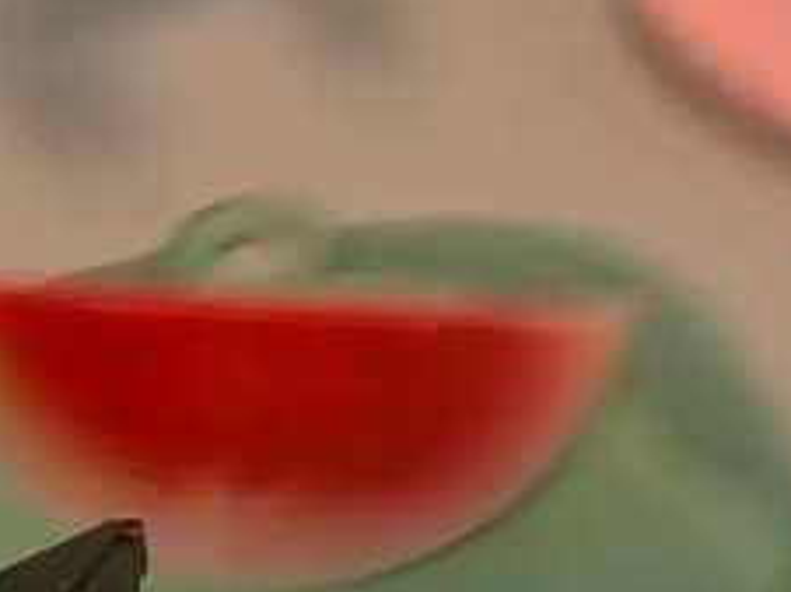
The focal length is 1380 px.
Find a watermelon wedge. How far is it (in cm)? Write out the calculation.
Pixel: (292, 439)
Opposite edges: (249, 584), (263, 297)
Size in pixels = √((263 − 249)² + (584 − 297)²) = 287 px
Actual size ≈ 5.5 cm
Distance from the camera = focal length × actual size ÷ size in pixels = 1380 × 5.5 ÷ 287 = 26.4 cm
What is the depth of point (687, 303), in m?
0.31
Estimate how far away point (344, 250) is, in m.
0.32
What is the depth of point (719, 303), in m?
0.31
